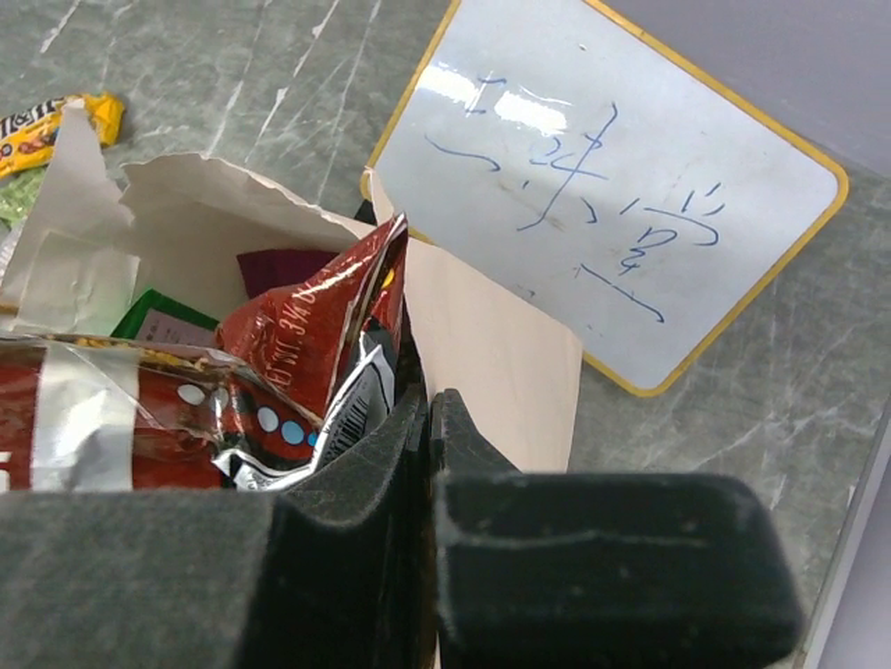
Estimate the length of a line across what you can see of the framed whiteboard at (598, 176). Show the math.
Actual span ~ 29.9 cm
Endpoints: (428, 48), (755, 294)
Apparent span = sqrt((755 - 428)**2 + (294 - 48)**2) = 409 px
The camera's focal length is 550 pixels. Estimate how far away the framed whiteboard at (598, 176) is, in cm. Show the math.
Distance = focal length * actual span / apparent span = 550 * 29.9 / 409 = 40.2 cm
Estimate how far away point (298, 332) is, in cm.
13.1
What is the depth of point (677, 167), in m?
0.381
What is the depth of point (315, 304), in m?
0.131
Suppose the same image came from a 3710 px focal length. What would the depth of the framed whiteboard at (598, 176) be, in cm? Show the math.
Distance = focal length * actual span / apparent span = 3710 * 29.9 / 409 = 271.2 cm
